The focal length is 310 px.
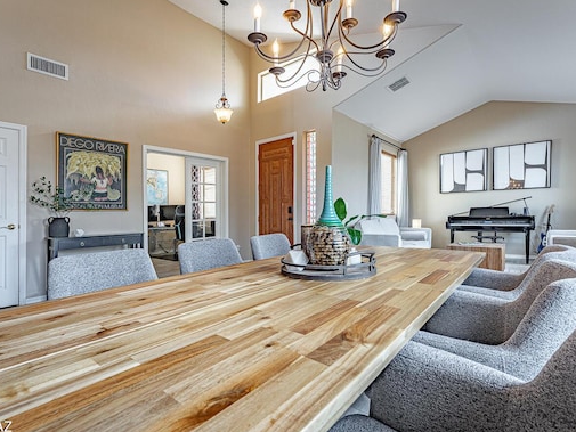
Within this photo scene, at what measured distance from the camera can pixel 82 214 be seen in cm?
368

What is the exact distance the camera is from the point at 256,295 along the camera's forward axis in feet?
3.43

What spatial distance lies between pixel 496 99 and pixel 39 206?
7.43m

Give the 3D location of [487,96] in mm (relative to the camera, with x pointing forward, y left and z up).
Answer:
(5758, -3606, 2179)

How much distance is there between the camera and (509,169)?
19.8ft

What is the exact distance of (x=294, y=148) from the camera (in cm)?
499

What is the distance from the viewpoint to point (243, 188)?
18.6 feet

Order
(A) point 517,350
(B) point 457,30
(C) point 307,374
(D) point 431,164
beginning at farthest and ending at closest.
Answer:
(D) point 431,164, (B) point 457,30, (A) point 517,350, (C) point 307,374

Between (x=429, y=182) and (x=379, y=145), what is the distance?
199 centimetres

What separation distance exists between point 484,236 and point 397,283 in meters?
6.09

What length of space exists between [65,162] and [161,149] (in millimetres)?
1231

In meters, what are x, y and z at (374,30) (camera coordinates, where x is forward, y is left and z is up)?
(3.97, -1.10, 2.38)

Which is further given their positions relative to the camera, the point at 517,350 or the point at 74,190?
the point at 74,190

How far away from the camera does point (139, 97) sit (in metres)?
4.17

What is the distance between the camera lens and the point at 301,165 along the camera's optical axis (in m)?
4.89

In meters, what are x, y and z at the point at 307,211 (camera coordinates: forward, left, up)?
(4.88, -0.29, 0.08)

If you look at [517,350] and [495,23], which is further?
[495,23]

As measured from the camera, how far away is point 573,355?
0.53 m

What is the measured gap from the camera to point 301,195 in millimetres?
4891

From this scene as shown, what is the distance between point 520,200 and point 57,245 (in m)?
7.31

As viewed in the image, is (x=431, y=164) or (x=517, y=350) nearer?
(x=517, y=350)

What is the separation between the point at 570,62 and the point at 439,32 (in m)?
1.60

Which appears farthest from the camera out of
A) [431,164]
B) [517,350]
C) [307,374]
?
[431,164]
